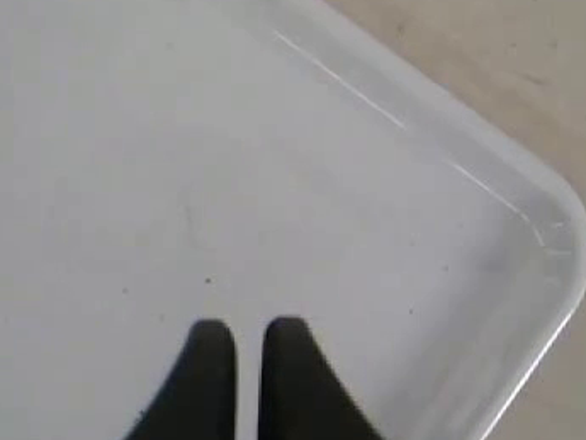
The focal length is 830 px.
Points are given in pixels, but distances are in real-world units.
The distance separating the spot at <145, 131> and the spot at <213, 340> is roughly 0.16 m.
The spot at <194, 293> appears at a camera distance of 0.26 m.
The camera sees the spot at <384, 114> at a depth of 0.26 m.
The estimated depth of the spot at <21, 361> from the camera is 0.26 m.
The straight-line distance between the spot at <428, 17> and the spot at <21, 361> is 0.16 m.
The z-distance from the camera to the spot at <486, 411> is 0.27 m.
